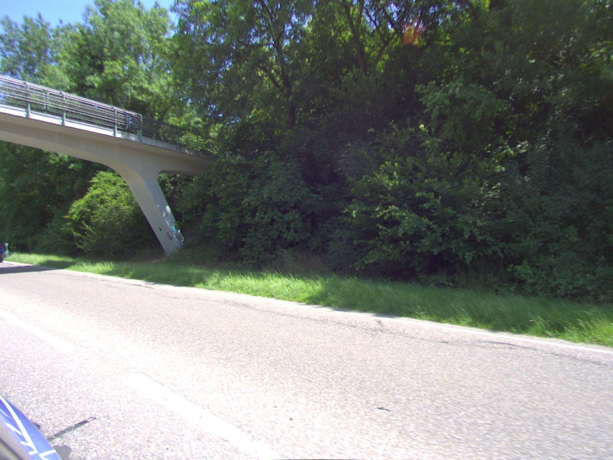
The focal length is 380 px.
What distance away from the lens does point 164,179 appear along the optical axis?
26047 millimetres

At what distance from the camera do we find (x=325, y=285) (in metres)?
9.53

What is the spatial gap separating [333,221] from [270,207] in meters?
2.65

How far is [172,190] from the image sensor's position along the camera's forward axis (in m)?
25.7

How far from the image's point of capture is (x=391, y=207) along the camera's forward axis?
31.6 ft

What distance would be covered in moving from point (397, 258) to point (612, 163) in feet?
17.1

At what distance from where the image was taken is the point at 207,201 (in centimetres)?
1867

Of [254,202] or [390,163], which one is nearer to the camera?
[390,163]

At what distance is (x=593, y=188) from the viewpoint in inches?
323

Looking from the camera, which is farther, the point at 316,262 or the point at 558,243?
the point at 316,262

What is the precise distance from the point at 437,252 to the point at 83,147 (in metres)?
15.8

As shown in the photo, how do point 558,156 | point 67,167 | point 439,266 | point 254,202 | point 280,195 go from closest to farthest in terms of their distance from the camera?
1. point 558,156
2. point 439,266
3. point 280,195
4. point 254,202
5. point 67,167

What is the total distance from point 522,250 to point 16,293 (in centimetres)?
1301

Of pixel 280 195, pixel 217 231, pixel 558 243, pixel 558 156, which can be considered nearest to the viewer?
pixel 558 243

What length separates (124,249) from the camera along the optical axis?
23.6 m

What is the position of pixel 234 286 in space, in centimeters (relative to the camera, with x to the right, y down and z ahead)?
(-190, 145, 1020)

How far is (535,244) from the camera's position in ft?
27.2

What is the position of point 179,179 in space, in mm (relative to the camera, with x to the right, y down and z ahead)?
(-8274, -3177, 25180)

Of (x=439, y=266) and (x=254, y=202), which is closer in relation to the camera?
(x=439, y=266)

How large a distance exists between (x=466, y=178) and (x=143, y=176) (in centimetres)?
1571

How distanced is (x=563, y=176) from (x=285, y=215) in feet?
30.4

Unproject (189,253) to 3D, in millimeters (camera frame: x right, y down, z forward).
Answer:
(-5865, 1164, 19476)

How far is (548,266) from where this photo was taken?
8691mm
